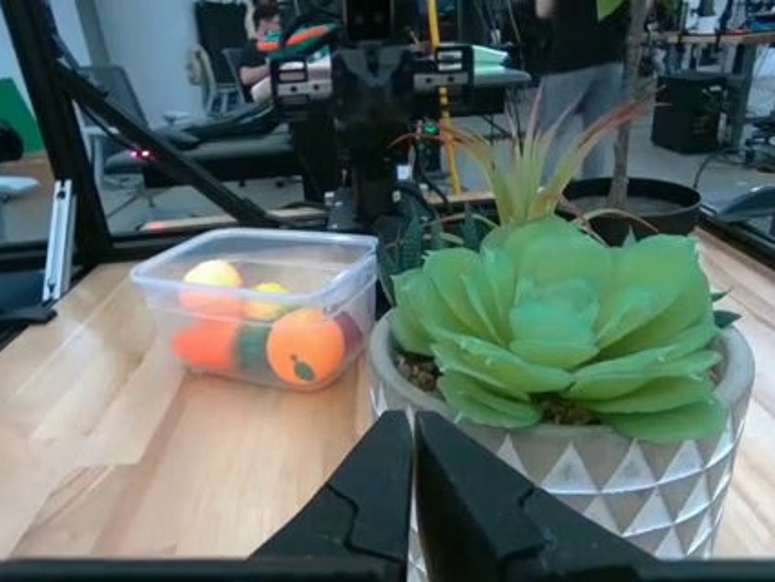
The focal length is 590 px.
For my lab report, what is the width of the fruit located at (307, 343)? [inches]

2.2 inches

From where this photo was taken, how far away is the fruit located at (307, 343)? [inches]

16.1 inches

